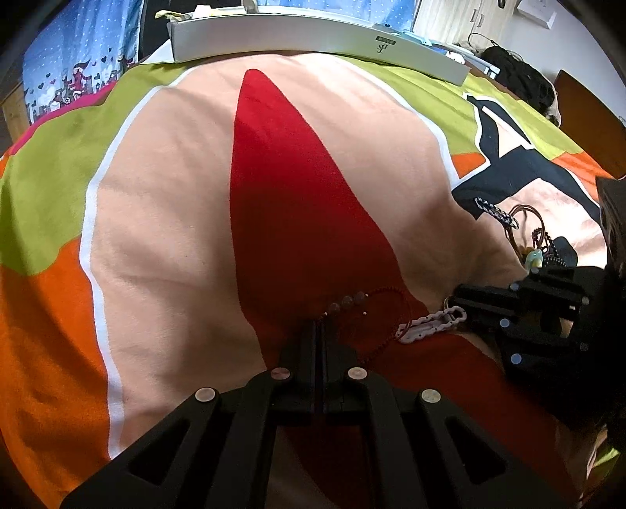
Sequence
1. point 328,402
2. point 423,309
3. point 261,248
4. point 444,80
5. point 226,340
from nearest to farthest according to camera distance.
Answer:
point 328,402 < point 226,340 < point 261,248 < point 423,309 < point 444,80

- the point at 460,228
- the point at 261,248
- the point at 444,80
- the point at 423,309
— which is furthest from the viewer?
the point at 444,80

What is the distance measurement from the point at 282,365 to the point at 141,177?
11.1 centimetres

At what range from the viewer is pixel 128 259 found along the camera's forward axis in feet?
0.278

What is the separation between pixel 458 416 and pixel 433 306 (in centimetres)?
9.9

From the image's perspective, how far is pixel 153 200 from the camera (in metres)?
0.094

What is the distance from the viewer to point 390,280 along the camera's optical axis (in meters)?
0.139

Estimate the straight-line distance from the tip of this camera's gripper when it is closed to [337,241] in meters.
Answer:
0.049

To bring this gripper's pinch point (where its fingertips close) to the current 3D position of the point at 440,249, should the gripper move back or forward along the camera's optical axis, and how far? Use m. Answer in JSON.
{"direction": "forward", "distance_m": 0.025}

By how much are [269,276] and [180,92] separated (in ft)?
0.460

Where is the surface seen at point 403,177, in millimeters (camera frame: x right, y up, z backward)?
(67, 65, -163)

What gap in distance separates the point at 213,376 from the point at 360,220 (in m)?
0.118

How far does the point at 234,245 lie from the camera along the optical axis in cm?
11.1

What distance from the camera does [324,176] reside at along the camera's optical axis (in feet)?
0.463

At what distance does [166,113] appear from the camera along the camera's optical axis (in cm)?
10.3

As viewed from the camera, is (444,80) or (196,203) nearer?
(196,203)

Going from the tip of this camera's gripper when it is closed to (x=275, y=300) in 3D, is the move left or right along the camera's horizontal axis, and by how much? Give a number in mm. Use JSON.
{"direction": "left", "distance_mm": 18}

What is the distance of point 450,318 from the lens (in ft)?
0.421

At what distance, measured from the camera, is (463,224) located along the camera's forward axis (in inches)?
6.61

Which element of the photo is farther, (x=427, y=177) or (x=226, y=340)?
(x=427, y=177)

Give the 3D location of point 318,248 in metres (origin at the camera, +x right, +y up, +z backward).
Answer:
(0.002, 0.008, -0.127)

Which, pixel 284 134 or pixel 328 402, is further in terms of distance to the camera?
pixel 284 134

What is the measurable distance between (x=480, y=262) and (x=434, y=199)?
0.204 feet

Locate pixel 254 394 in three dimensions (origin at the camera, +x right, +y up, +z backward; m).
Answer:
(-0.019, -0.041, -0.066)

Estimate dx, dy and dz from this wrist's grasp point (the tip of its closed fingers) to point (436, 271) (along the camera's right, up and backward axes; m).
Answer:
(0.084, 0.029, -0.020)

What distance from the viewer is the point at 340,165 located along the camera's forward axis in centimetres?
14.8

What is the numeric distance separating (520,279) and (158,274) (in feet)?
0.804
